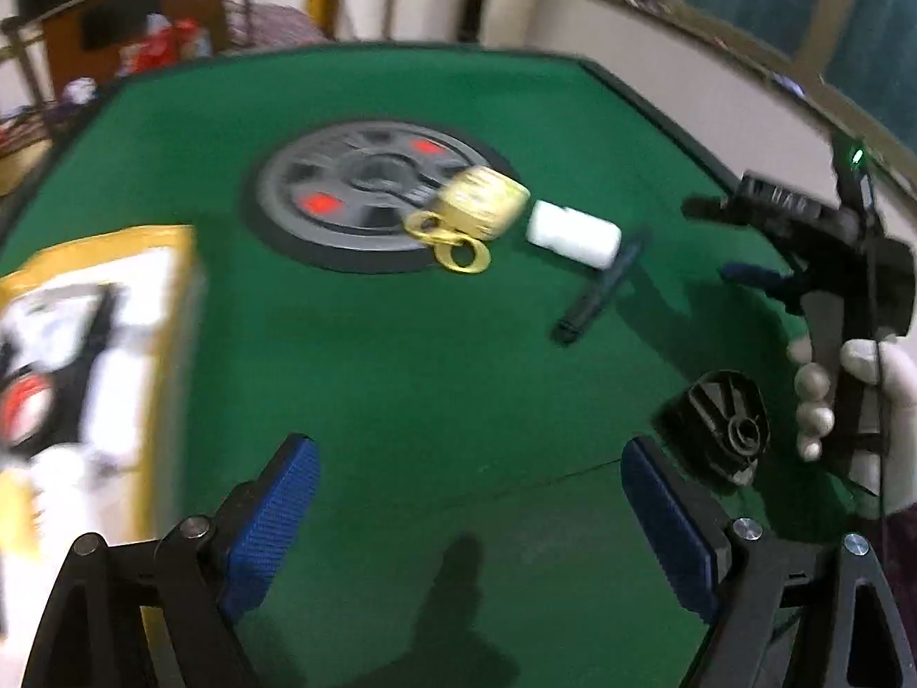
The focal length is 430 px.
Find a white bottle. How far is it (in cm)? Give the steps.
Pixel: (579, 237)
Endpoints: (530, 219), (617, 250)
Span in the image = sqrt((617 - 530)**2 + (250 - 219)**2) = 92 px
Physical span ~ 6.4 cm
Distance from the camera = focal length * physical span / span in the image = 430 * 6.4 / 92 = 29.9 cm
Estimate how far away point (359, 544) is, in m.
0.162
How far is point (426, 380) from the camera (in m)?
0.221
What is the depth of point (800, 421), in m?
0.185
